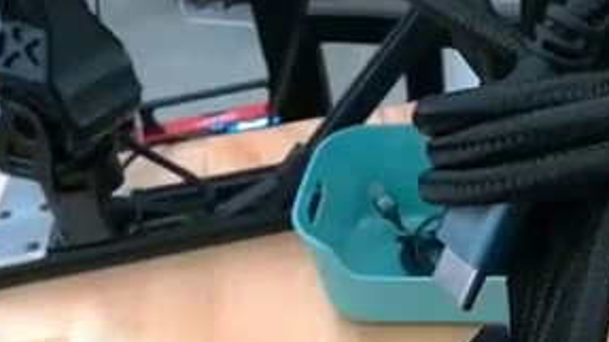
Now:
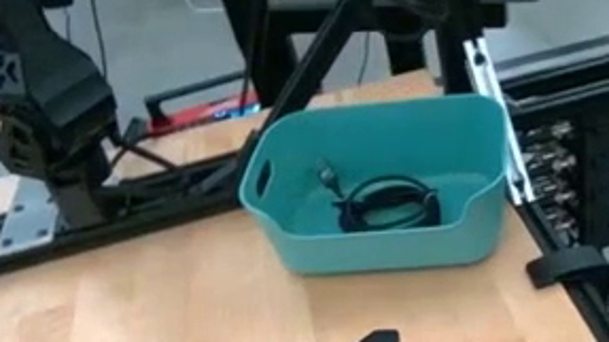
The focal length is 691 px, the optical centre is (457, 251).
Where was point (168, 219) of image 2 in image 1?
[187, 241]
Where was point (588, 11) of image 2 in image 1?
hidden
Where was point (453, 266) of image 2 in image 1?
hidden
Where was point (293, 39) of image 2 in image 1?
[324, 48]
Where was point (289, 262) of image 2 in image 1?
[342, 305]
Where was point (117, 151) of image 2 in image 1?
[128, 156]
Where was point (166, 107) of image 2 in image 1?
[160, 115]
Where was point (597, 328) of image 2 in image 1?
out of view
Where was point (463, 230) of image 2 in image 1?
hidden
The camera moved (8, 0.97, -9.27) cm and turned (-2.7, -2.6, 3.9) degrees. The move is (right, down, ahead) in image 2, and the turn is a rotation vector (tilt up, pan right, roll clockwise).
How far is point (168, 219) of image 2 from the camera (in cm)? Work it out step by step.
In image 1: (187, 241)
Lens distortion: small
Without the rotation = (187, 241) rotated by (2.7, 2.6, -3.9) degrees = (221, 226)
Parallax in x = 221 - 168 = 53 px
Pixels from centre = 221 - 457 = -236 px
Depth = (focal length × move right - pixels from centre × move ahead) / parallax = (691 × 8 - (-236) × (-9.27)) / 53 = (5528 - 2187.72) / 53 = 3340.28 / 53 = 63.0 cm
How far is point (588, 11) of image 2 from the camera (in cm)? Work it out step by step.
In image 1: hidden, so can't triangulate
Depth ≈ 283.4 cm
